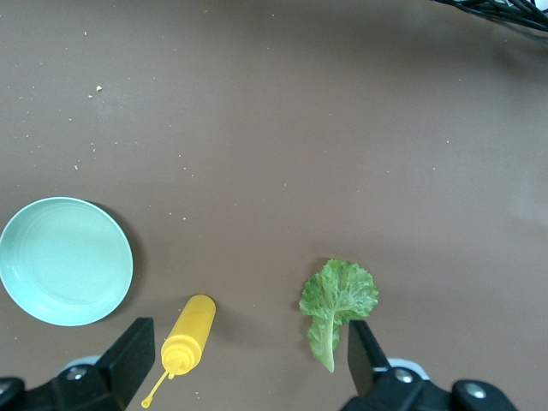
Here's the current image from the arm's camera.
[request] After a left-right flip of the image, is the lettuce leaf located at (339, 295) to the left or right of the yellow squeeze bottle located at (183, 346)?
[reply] left
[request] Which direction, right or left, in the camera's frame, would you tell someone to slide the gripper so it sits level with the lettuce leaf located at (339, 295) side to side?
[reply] right
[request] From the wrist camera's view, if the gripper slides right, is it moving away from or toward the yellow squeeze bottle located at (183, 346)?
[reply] away from
